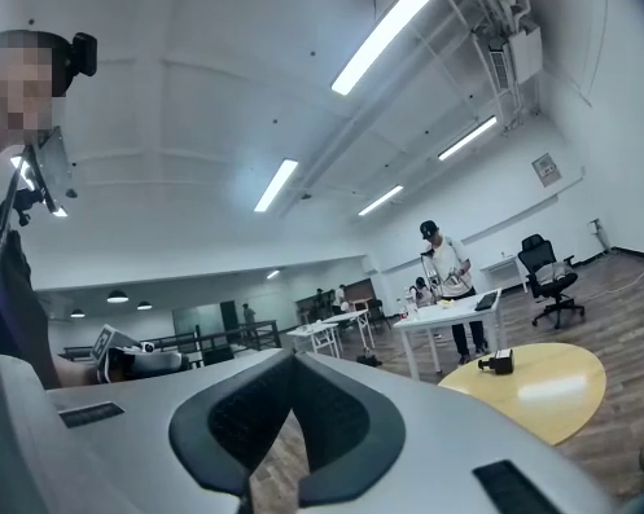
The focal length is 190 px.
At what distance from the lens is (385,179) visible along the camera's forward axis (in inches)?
211.72

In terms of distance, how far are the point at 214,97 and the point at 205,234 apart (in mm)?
3332

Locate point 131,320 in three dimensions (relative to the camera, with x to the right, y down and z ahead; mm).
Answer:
(-8732, 3158, 6455)

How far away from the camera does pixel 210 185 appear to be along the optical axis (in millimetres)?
4225

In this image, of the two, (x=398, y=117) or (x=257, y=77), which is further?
(x=398, y=117)

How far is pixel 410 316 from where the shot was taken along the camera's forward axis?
224.1cm

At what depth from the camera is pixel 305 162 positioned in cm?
445.4

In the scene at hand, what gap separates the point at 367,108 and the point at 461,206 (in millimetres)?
4240

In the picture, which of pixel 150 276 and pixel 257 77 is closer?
pixel 257 77

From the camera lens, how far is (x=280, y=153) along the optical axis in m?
3.952

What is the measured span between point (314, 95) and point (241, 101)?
126.8 cm

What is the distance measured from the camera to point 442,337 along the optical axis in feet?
12.654

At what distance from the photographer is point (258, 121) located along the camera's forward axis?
9.925ft

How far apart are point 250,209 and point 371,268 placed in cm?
522.2

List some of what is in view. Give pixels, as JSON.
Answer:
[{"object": "yellow table", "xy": [548, 389]}]

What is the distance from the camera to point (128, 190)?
3.219m

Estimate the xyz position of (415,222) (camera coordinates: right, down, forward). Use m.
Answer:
(3.279, -1.188, 6.623)
